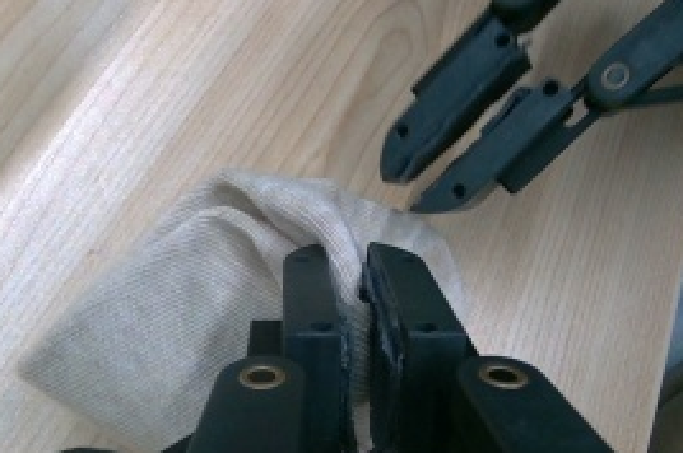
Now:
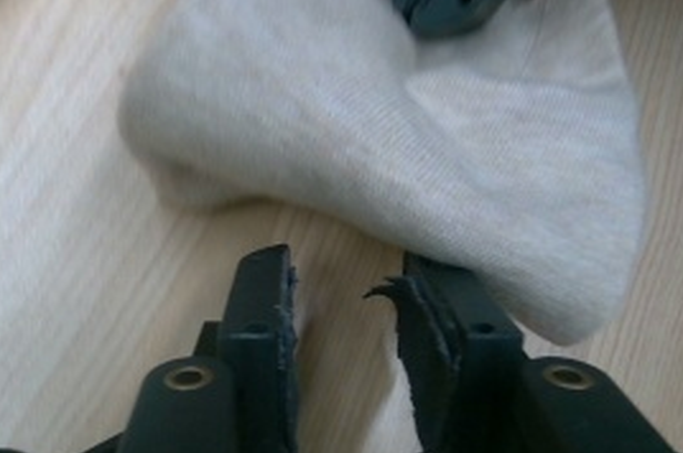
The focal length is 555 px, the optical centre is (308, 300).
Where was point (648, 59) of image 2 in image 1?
[555, 252]
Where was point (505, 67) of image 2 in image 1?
hidden
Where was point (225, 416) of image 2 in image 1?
on the gripper
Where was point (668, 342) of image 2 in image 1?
out of view
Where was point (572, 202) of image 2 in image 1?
hidden
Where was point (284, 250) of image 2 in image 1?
on the gripper
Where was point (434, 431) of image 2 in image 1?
on the gripper
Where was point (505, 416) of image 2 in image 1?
on the gripper
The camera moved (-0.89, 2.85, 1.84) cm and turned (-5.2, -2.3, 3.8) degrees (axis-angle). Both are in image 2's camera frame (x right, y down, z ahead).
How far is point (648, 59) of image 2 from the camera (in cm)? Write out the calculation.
Same point in image 1: (555, 252)
Lens distortion: small
With the camera's turn undone = (555, 252) rotated by (5.2, 2.3, -3.8) degrees = (580, 182)
Disparity in y = 182 - 59 = 123 px
Pixels from centre = 182 - 300 = -118 px
Depth = (focal length * move down - pixels from centre * move ahead) / disparity = (555 * 2.85 - (-118) * 1.84) / 123 = (1581.75 - (-217.12)) / 123 = 1798.87 / 123 = 14.6 cm
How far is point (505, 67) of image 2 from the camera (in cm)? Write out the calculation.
Same point in image 1: hidden, so can't triangulate
Depth: about 10.8 cm
